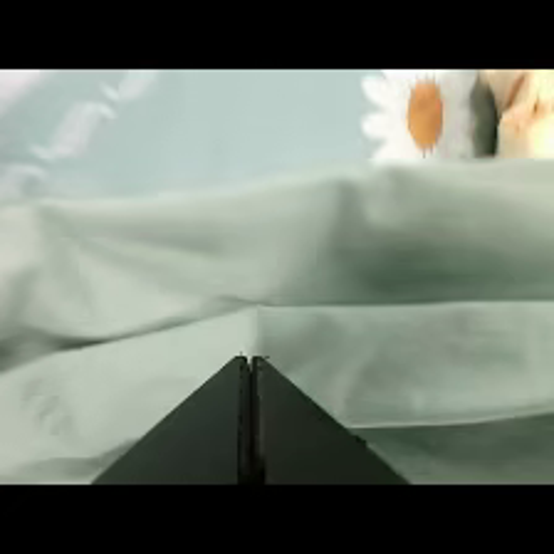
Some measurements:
**Let me know the depth of the surface at (342, 124). Give it in millimetres. Number only.**
312

**Between the surface at (97, 213) and the surface at (404, 97), which is nearer the lens?**
surface at (97, 213)

**Pick the farther one: the surface at (174, 90) or the surface at (419, 144).**
surface at (419, 144)

**How much distance separates the camera from the surface at (169, 127) in millimetres? Number only.**
239

**The surface at (129, 204) — depth in millimetres? Number only.**
232

**How far is the surface at (404, 97) from the surface at (97, 213) in millimetres? Number only.**
209

**Please determine how far apart the surface at (419, 144) and the surface at (129, 204) are. Give it in millimetres. Number only.**
208

